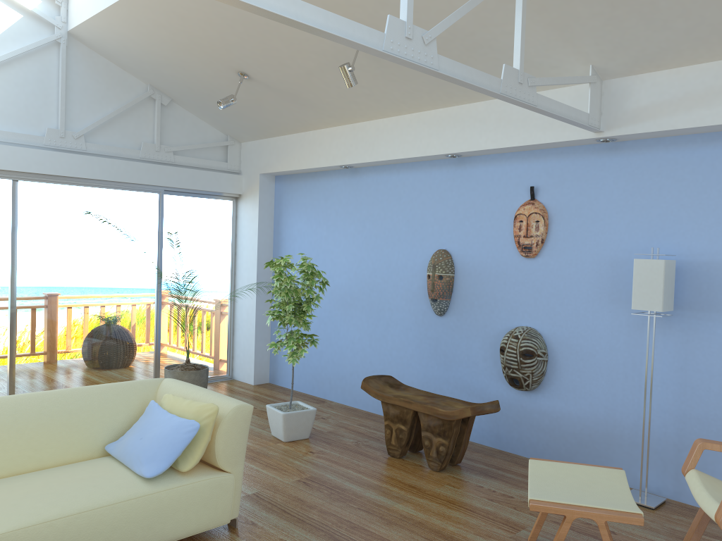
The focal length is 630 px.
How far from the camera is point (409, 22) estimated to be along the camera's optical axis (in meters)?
2.60

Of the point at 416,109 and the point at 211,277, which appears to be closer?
the point at 416,109

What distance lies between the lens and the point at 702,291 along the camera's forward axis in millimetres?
3667

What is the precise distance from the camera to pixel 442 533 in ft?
10.6

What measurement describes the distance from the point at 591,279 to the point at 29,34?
4.88 meters

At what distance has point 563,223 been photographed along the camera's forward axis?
429 centimetres

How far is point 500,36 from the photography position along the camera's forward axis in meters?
3.77

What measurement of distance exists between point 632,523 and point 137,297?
481cm

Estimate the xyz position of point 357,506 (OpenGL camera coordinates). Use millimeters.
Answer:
(-18, -1333, -3524)

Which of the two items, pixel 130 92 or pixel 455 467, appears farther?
pixel 130 92

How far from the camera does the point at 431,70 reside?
2685 mm

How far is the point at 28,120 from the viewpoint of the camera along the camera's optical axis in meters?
5.26

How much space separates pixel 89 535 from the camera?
259 centimetres

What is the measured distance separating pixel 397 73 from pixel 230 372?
3805mm

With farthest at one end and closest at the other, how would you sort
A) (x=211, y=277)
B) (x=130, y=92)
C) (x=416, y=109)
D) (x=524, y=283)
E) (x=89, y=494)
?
(x=211, y=277)
(x=130, y=92)
(x=416, y=109)
(x=524, y=283)
(x=89, y=494)

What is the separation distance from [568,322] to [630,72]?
1.64 m

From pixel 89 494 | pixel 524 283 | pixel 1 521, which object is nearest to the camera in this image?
pixel 1 521

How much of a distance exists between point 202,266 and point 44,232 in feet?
5.23

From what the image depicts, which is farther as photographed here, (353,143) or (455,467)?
(353,143)

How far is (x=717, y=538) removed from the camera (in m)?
3.27

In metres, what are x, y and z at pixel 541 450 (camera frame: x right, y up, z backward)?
(1.27, -1.27, -4.40)

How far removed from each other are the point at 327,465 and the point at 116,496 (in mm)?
1709

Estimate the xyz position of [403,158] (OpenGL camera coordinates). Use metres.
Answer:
(0.35, 0.91, -5.08)
